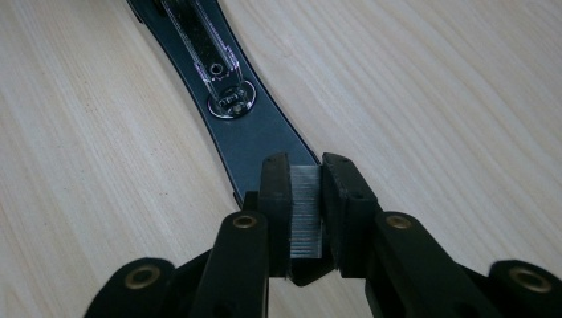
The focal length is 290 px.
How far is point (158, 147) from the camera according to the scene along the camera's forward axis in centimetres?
17.4

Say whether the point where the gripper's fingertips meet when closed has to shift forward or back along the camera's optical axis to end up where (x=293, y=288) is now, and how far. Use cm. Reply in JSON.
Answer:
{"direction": "forward", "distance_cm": 4.6}

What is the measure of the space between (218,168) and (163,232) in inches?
1.87

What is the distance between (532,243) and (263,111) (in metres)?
0.17

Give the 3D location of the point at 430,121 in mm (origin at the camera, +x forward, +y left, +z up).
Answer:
(176, -93, 24)

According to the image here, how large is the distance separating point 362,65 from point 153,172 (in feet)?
0.48

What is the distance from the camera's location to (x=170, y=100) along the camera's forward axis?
18.0 cm

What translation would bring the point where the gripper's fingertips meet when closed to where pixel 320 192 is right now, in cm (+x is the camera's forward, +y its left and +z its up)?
(-1.2, -0.5, -0.3)

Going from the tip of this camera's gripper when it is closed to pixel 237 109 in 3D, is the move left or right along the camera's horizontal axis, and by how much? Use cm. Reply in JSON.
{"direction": "left", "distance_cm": 3.3}

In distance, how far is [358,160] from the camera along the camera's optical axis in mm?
172

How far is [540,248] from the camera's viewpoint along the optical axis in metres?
0.16

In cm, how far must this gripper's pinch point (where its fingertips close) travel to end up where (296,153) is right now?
5.4

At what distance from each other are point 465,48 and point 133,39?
0.714 ft

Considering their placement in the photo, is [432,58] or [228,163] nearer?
[228,163]

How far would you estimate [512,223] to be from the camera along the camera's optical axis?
164 mm

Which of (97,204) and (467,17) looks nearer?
(97,204)

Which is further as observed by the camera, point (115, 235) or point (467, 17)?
point (467, 17)

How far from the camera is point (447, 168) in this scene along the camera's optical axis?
0.17 metres

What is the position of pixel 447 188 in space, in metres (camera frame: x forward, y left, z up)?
(0.169, -0.099, -0.017)

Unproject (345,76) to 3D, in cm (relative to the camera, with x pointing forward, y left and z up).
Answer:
(18.2, -4.2, 5.3)

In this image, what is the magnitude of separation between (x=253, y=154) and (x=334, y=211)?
8.9 centimetres

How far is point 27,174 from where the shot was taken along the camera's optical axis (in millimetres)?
171

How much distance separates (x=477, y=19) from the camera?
0.621 ft

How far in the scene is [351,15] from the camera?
0.625 feet

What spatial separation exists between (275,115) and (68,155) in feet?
0.42
